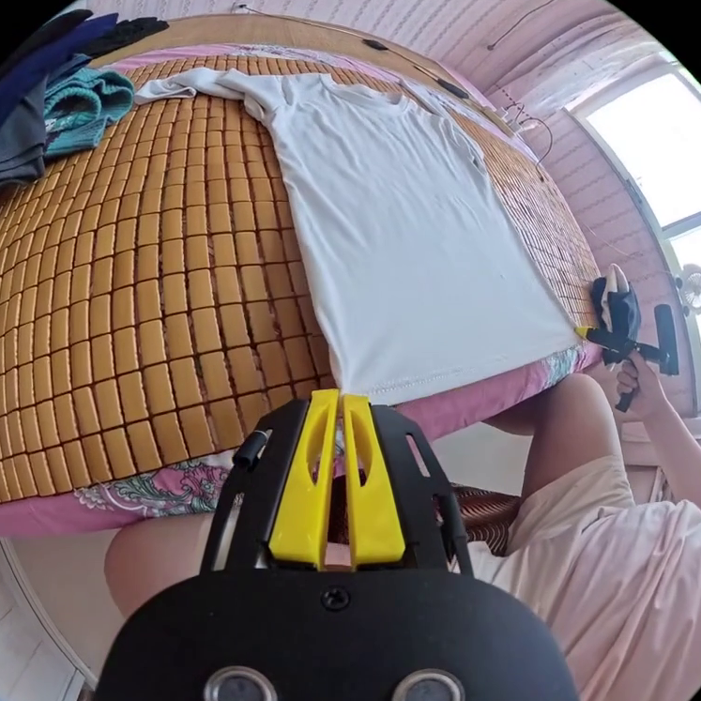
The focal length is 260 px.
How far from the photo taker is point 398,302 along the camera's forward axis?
0.31 m

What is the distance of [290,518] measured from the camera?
0.06 metres

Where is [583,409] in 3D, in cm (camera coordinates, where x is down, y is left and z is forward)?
(10.2, -48.5, 41.2)

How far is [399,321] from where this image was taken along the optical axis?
0.30 metres

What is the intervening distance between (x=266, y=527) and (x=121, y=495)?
22.1 centimetres

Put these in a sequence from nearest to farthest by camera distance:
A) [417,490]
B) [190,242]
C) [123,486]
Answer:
[417,490]
[123,486]
[190,242]

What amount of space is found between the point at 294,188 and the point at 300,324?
18.6 centimetres

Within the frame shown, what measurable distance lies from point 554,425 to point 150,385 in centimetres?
66.1

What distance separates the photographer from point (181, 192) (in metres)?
0.24

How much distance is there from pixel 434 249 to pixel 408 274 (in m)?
0.08

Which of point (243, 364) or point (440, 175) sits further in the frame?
point (440, 175)

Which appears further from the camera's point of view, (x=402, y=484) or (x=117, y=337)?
(x=117, y=337)

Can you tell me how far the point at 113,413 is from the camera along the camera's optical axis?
167 mm

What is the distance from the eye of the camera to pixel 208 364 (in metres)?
0.21

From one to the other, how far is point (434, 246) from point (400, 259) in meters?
0.08

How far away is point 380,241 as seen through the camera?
32.9 centimetres

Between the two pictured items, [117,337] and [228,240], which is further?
[228,240]

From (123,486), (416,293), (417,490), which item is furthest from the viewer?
(416,293)

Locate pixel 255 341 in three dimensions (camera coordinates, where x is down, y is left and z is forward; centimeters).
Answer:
(-1.0, 8.7, 23.6)

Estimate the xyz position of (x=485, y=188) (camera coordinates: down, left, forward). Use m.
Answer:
(-0.384, -0.307, 0.510)

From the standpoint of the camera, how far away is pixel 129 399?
17.6 centimetres

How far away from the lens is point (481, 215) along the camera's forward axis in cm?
46.8

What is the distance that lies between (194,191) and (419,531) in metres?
0.36
